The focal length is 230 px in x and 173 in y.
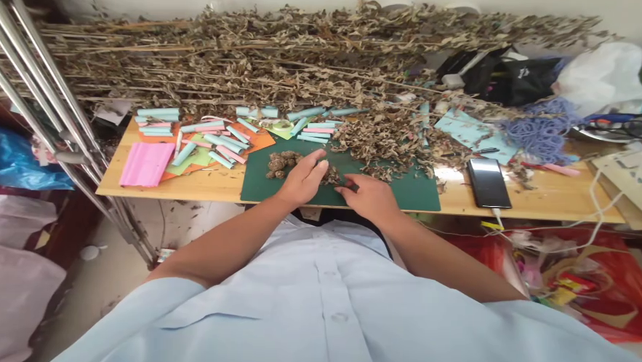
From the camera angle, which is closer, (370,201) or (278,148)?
(370,201)

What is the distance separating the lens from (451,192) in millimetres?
588

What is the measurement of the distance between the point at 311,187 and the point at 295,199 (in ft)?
0.133

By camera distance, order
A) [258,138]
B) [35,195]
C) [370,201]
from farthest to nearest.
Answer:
[35,195], [258,138], [370,201]

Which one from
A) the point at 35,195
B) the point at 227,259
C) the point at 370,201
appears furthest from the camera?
the point at 35,195

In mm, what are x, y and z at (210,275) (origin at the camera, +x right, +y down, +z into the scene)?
(-165, 187, 323)

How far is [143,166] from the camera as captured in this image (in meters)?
0.470

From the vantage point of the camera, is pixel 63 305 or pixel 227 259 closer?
pixel 227 259

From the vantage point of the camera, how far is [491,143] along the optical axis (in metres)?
0.639

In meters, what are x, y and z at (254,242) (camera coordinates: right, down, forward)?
(-0.115, 0.138, 0.380)

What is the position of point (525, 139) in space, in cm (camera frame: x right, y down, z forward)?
(47.7, -12.8, 62.9)

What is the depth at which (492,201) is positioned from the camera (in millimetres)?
584

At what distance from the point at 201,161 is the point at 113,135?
0.413m

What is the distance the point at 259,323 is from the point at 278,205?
0.255 m

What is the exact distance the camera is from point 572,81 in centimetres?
63.2

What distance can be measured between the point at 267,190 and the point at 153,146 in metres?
0.304

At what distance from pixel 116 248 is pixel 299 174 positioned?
1257 millimetres

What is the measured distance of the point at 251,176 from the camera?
1.703ft

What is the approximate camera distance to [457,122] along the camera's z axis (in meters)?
0.605

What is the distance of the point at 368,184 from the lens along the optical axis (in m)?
0.455

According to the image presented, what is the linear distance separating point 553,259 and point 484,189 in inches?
24.98

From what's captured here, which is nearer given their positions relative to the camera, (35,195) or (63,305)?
(35,195)

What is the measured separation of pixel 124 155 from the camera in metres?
0.494
